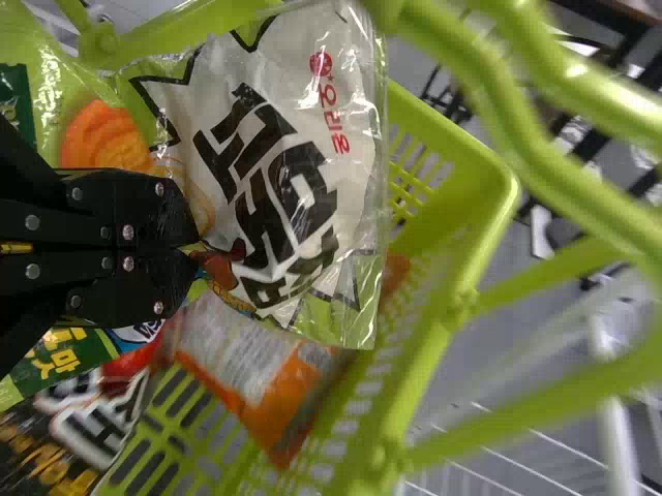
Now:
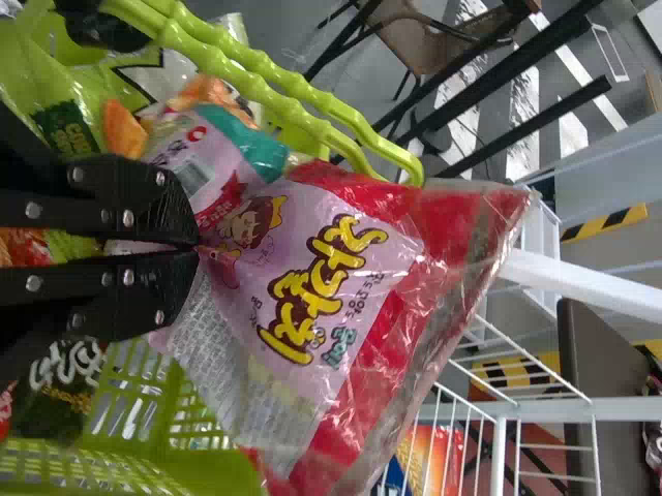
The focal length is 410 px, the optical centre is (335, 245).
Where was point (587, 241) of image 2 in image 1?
out of view
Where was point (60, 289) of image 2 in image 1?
on the gripper
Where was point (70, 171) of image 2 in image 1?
on the gripper
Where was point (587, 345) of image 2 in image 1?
out of view
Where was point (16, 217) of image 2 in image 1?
on the gripper
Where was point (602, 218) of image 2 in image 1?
out of view
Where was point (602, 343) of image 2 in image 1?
out of view
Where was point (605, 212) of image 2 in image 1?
out of view
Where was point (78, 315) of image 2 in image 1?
on the gripper
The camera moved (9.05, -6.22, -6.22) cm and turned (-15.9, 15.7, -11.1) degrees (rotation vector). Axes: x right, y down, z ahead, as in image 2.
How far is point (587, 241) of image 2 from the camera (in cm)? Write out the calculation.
Same point in image 1: out of view, so can't triangulate
Depth ≈ 179.0 cm
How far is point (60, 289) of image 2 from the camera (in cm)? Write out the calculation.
Same point in image 1: it moves with the camera, so can't triangulate
Depth ≈ 10.5 cm
